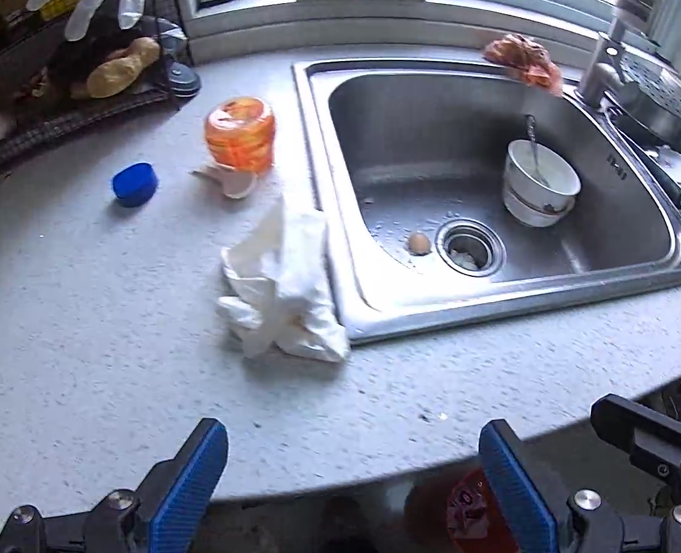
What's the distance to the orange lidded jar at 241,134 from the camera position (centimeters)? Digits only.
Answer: 28.4
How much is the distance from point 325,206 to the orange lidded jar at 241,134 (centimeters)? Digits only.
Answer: 9.2
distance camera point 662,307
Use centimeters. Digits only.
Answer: 25.3
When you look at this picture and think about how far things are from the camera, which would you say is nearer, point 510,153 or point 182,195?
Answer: point 182,195
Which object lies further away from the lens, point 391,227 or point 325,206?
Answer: point 391,227
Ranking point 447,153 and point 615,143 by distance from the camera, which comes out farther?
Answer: point 447,153
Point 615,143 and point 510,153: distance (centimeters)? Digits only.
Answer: 16.3
